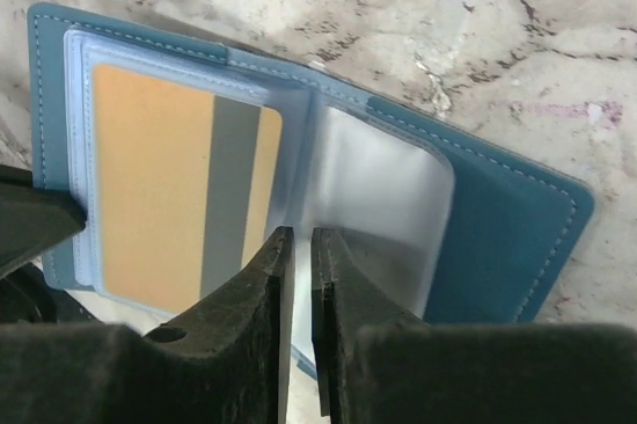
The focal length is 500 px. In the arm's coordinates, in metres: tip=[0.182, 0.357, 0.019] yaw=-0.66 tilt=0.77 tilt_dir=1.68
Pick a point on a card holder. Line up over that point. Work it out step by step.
Card holder: pixel (460, 218)
Going straight down, the gripper lands at: (320, 228)
Error right in the image ≈ 0.044 m
Error up in the image ≈ 0.015 m
Image right, in the arm's axes = (cos(yaw), sin(yaw)) = (cos(-0.66), sin(-0.66)) = (0.790, -0.613)
Image up, in the arm's axes = (-sin(yaw), cos(yaw)) = (0.613, 0.790)
Move = error right × image right + error up × image up = 0.044 × (0.790, -0.613) + 0.015 × (0.613, 0.790) = (0.044, -0.015) m
New position = tip + move = (0.182, 0.357) + (0.044, -0.015) = (0.226, 0.342) m
Length of the move = √(0.044² + (-0.015)²) = 0.046 m
Already lined up (within 0.02 m)? 0.046 ≥ 0.02, so no
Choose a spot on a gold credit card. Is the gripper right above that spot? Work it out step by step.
Gold credit card: pixel (187, 143)
Going straight down, the gripper lands at: (320, 228)
Error right in the image ≈ -0.028 m
Error up in the image ≈ 0.029 m
Image right, in the arm's axes = (cos(yaw), sin(yaw)) = (cos(-0.66), sin(-0.66)) = (0.790, -0.613)
Image up, in the arm's axes = (-sin(yaw), cos(yaw)) = (0.613, 0.790)
Move = error right × image right + error up × image up = -0.028 × (0.790, -0.613) + 0.029 × (0.613, 0.790) = (-0.004, 0.040) m
New position = tip + move = (0.182, 0.357) + (-0.004, 0.040) = (0.178, 0.397) m
Length of the move = √((-0.004)² + 0.040²) = 0.040 m
Lined up (within 0.02 m)? 0.040 ≥ 0.02, so no
